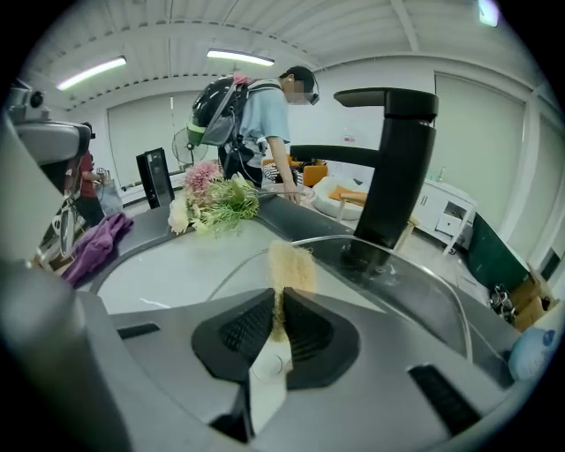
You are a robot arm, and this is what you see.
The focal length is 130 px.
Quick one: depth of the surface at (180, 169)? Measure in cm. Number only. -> 304.3
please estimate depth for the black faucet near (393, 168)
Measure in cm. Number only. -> 9.3
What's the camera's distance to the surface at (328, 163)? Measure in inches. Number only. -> 104.9
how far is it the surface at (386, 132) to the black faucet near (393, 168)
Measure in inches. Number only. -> 1.3
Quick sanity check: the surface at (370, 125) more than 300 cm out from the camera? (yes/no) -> No
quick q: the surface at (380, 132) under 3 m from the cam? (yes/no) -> Yes
